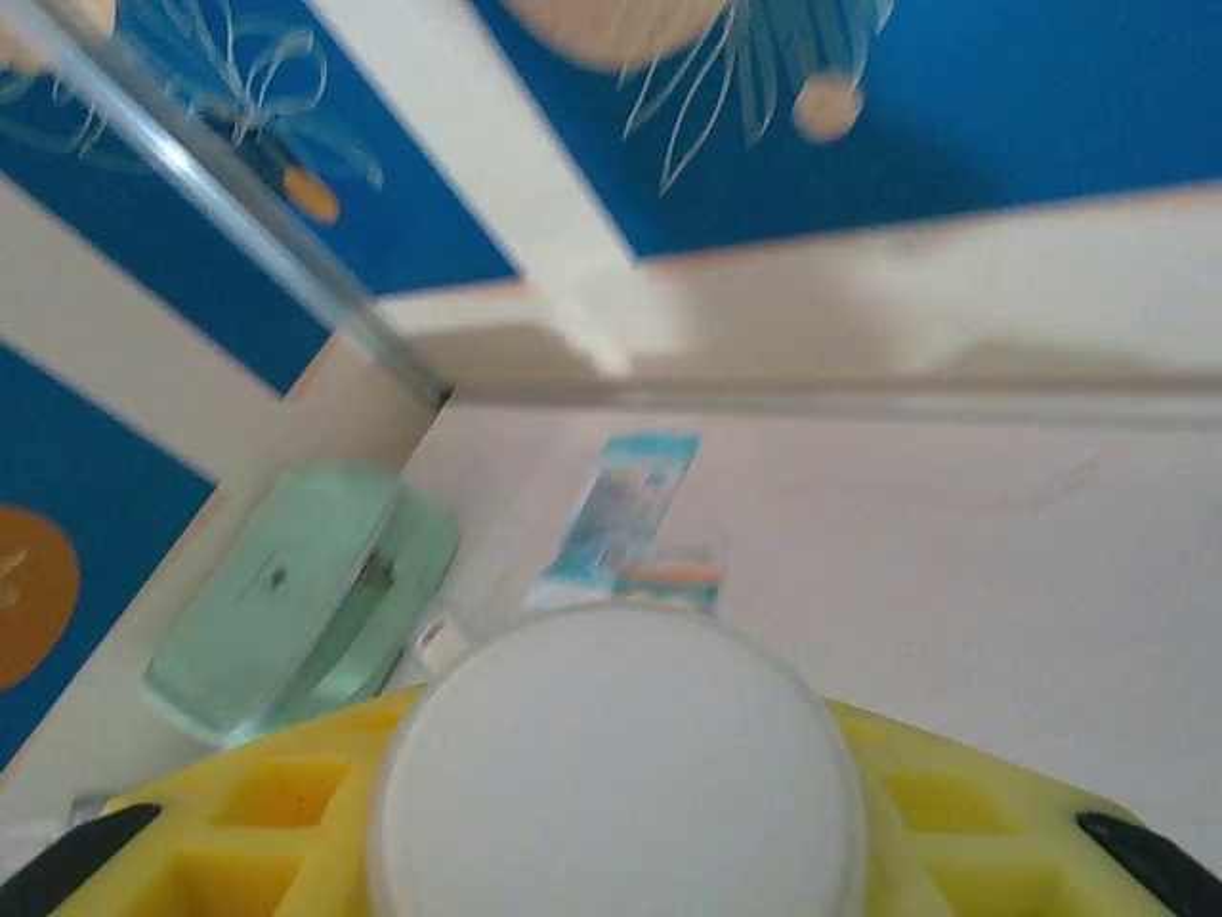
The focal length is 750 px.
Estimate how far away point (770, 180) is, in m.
0.462
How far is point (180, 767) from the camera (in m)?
0.727
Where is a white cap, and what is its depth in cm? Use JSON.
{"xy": [617, 763], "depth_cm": 6.0}
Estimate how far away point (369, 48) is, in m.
0.516
